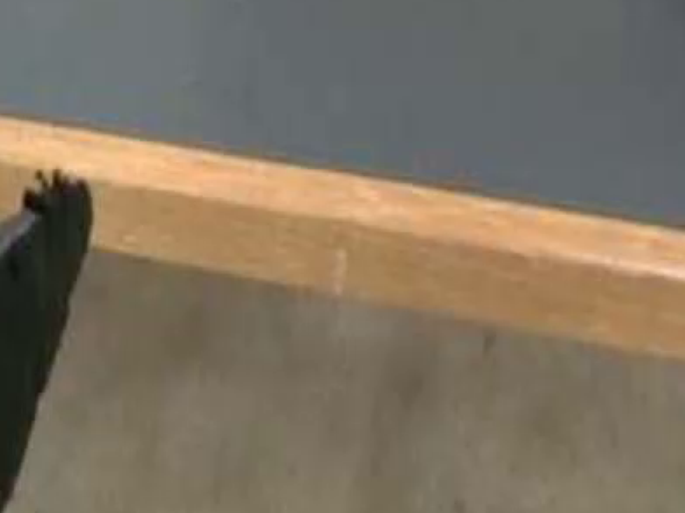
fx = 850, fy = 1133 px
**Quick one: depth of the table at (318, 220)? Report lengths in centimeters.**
21.2 centimeters.

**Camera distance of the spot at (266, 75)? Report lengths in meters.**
0.238 meters.

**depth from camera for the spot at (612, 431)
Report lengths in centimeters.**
104.4 centimeters.

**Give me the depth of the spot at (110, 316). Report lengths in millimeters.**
1171 millimeters.

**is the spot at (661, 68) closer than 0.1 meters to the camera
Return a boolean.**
False

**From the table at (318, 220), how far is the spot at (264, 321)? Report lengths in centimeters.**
95.9 centimeters.

